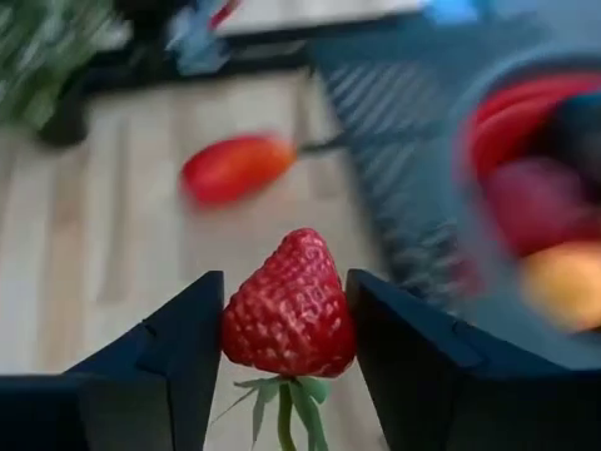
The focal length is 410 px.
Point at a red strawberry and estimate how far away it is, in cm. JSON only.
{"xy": [288, 327], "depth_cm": 8.8}
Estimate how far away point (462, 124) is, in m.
0.192
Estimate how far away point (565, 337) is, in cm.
13.9
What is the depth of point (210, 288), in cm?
9.3
